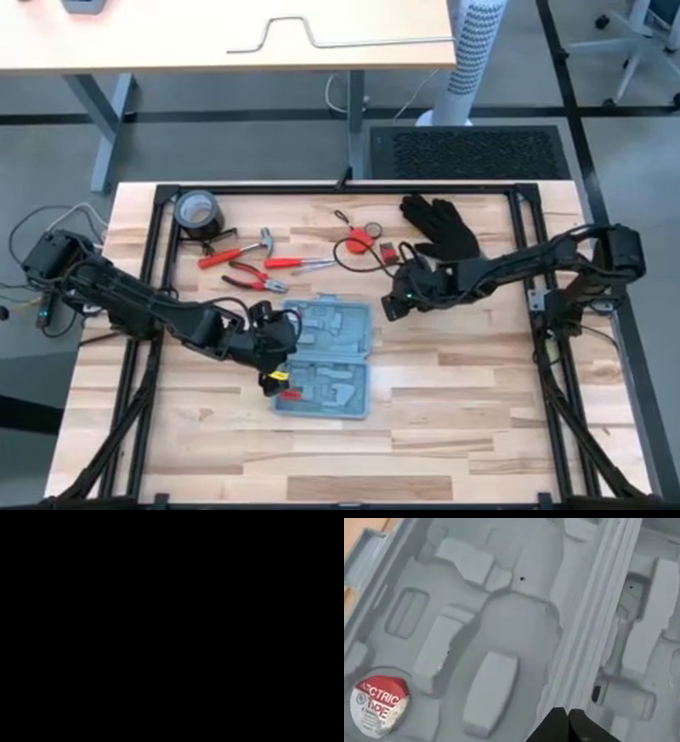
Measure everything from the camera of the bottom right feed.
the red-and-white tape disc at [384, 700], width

1.2 inches

